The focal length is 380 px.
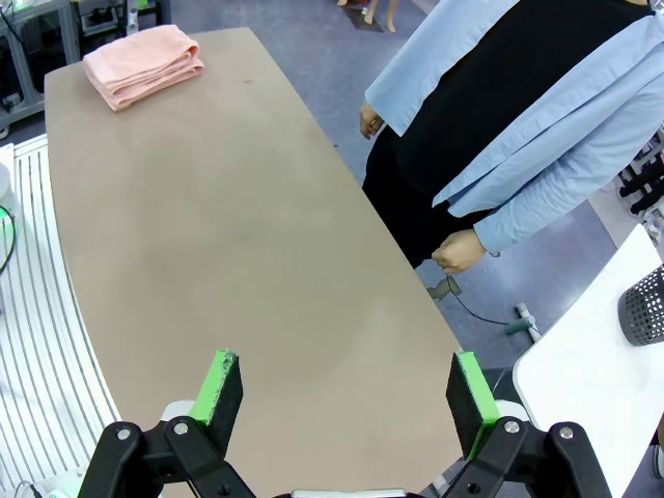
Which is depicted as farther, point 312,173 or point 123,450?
point 312,173

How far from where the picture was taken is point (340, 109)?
7.091 ft

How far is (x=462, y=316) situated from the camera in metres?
1.787

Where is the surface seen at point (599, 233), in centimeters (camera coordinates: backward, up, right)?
(-252.1, 17.8, 215.5)

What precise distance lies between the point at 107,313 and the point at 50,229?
34.9 centimetres

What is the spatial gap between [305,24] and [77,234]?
8.553 ft

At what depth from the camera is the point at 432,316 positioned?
702 mm

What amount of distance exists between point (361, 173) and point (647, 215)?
294.9cm

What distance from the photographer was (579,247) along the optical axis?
2341 mm

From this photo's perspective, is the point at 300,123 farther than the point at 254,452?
Yes

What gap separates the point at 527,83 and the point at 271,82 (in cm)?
60.0

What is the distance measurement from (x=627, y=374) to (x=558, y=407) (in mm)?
361

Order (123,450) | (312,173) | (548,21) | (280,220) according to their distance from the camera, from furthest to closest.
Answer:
(312,173) → (280,220) → (548,21) → (123,450)

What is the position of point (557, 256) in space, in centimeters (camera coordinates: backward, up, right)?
(-220.3, -0.6, 149.1)

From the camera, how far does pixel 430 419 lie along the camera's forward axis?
61.0cm

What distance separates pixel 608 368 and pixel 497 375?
0.495 metres

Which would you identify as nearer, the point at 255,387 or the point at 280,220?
the point at 255,387

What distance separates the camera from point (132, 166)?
0.645 metres

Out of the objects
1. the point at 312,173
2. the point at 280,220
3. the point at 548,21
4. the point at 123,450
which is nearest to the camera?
the point at 123,450

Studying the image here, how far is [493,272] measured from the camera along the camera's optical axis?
196.5 centimetres

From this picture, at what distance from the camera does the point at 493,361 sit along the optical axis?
5.705 ft

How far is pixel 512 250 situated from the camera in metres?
2.085

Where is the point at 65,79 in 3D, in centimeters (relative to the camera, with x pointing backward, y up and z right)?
(-68.2, 43.6, -66.3)
